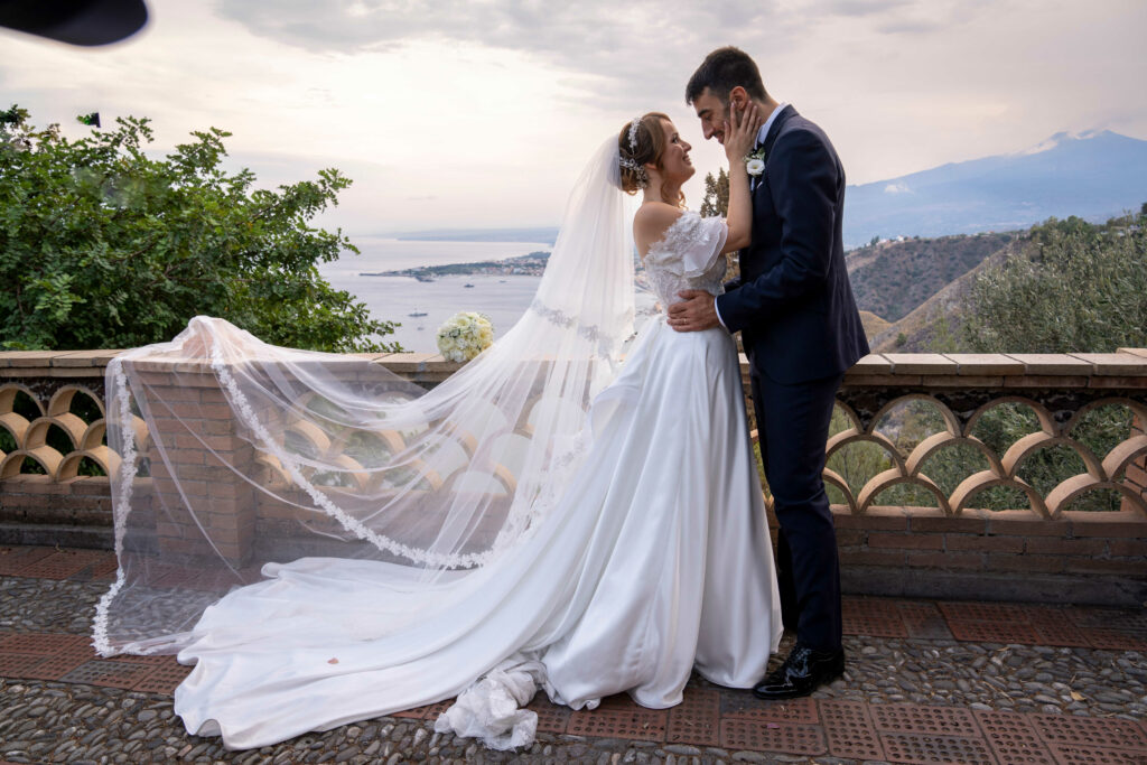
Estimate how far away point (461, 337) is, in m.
3.47
